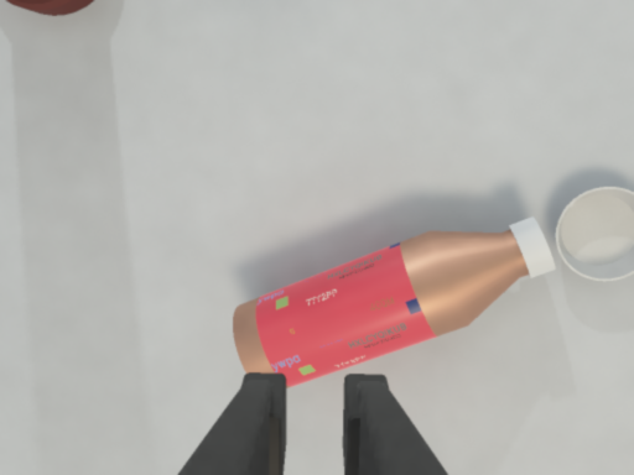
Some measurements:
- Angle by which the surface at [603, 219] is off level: 0 deg
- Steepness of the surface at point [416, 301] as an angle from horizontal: 2 deg
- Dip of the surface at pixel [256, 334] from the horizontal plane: 28 deg
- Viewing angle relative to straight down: 14 deg
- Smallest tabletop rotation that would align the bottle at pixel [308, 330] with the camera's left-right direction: 24 deg
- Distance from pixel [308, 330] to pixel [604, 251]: 7 inches
